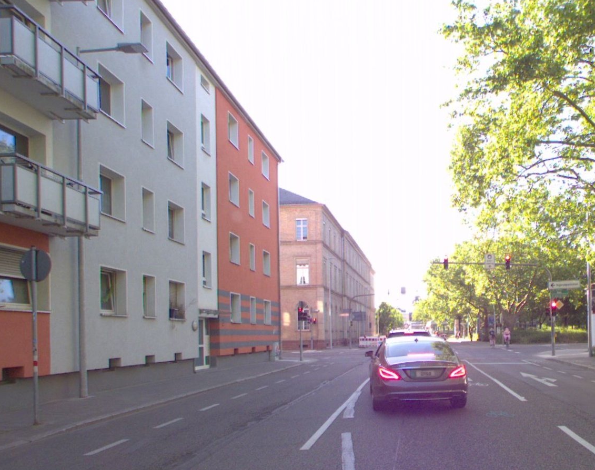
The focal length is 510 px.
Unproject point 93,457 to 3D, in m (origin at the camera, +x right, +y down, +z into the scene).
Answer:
(-2.69, 2.99, 7.28)

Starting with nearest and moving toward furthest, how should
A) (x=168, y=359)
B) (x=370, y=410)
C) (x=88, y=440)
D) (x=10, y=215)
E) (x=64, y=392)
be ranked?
(x=88, y=440), (x=370, y=410), (x=10, y=215), (x=64, y=392), (x=168, y=359)

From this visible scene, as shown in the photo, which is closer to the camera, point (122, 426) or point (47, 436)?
point (47, 436)

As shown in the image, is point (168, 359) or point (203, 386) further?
point (168, 359)

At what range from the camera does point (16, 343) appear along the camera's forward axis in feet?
39.8

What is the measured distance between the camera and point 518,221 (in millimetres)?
22745

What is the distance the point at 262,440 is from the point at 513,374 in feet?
38.1

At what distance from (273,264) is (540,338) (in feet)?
102

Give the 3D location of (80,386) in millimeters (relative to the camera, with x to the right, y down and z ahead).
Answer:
(-5359, 3874, 14045)

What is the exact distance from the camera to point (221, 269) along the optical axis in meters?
23.6

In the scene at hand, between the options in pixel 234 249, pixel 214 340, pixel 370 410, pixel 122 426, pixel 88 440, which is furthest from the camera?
pixel 234 249

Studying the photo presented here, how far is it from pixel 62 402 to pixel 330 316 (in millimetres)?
36644

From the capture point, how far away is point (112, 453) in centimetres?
741

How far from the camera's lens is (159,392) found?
14.7 metres

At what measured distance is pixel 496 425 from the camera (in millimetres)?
7265

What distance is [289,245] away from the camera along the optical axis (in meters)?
50.2

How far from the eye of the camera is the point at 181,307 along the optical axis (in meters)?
19.8

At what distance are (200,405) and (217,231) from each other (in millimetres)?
12305

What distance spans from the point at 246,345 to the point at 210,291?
475 centimetres

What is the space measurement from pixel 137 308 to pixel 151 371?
2.25m

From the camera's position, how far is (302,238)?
50.2 meters

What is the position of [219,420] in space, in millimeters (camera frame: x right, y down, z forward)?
(-1419, 3416, 9656)

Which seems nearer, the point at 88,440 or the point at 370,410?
the point at 88,440
